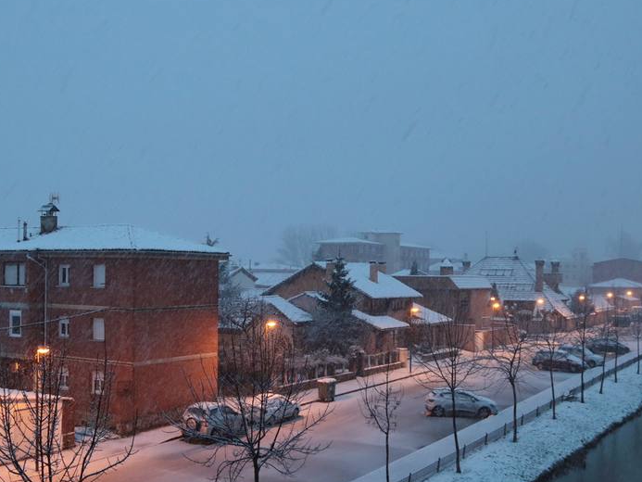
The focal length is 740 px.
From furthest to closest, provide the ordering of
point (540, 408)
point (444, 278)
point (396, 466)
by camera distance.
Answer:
1. point (444, 278)
2. point (540, 408)
3. point (396, 466)

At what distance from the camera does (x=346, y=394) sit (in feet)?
120

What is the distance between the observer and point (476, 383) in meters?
40.8

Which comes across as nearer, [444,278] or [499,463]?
[499,463]

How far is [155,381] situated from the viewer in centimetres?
2841

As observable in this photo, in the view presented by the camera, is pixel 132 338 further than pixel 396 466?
Yes

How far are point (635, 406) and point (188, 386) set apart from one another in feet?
75.4

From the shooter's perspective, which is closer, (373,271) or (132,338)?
(132,338)

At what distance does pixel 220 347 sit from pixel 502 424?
54.4ft

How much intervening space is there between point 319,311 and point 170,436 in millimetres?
18225

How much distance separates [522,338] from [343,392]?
914 centimetres

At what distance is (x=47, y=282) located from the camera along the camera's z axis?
30142mm

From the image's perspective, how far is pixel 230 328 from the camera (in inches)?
1681

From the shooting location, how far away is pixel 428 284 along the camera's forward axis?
195 ft

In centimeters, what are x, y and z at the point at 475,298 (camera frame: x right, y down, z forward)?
(1234, 471, 6052)

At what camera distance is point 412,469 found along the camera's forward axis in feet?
75.5

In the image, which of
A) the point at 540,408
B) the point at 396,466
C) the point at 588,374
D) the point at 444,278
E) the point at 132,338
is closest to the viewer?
the point at 396,466

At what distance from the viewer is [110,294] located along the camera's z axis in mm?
28245

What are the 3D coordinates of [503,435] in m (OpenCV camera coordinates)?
(6.74, 7.25, 27.98)

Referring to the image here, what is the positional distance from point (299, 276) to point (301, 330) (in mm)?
8941

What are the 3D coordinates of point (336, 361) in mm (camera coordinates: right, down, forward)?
(812, 6601, 40314)

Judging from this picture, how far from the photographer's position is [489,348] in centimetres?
5643

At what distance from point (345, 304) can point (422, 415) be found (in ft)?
41.0
